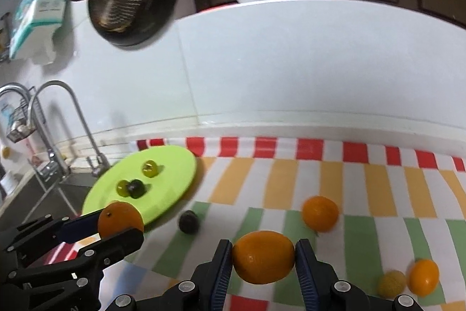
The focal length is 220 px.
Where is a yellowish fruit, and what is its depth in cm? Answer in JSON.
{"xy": [263, 255], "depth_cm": 10.9}
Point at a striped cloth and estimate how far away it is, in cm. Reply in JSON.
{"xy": [407, 205], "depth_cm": 24.2}
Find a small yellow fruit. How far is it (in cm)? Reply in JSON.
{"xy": [393, 282], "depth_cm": 15.6}
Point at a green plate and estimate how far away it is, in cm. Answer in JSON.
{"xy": [176, 162], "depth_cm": 35.7}
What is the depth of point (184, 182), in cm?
30.1
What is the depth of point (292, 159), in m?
0.34
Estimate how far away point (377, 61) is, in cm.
25.7
